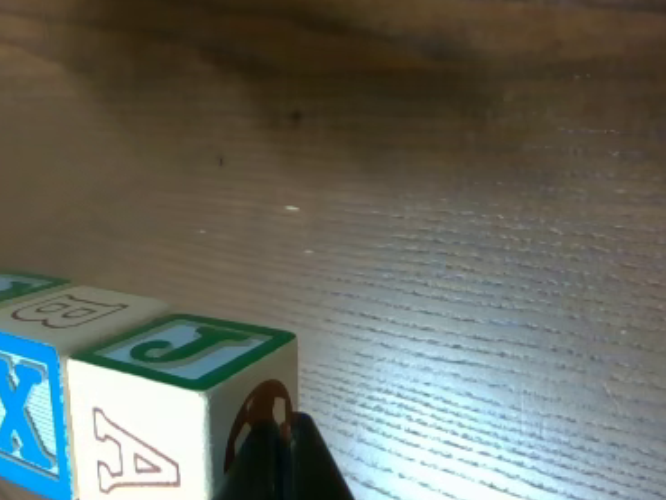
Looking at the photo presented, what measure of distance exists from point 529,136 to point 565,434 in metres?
0.095

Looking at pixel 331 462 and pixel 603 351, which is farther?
pixel 603 351

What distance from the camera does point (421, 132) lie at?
20.2cm

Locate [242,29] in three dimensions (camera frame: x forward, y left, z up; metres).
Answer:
(0.226, 0.036, 0.086)

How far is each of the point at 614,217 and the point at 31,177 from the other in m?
0.259

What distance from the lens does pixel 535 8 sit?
18.5 cm

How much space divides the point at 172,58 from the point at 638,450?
21.9 centimetres

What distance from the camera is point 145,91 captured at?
0.248 metres

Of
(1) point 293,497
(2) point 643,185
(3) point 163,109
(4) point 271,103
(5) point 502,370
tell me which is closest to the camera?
(1) point 293,497

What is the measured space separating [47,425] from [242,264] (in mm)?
142

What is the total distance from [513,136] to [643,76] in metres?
0.037

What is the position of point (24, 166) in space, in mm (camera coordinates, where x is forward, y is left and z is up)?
(286, 159, 43)

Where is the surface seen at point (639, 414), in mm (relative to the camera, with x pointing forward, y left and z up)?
(185, -91, -49)

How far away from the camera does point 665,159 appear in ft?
0.576

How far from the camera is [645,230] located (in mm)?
179

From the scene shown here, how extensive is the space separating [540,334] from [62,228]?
0.220 metres

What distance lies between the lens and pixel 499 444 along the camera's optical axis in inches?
7.98

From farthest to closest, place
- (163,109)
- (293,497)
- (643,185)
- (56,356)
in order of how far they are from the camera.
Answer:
(163,109)
(643,185)
(56,356)
(293,497)

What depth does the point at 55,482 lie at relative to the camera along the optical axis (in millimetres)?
99

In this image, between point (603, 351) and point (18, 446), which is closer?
point (18, 446)

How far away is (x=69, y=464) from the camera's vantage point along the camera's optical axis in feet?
0.314

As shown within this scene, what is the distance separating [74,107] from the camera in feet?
0.874
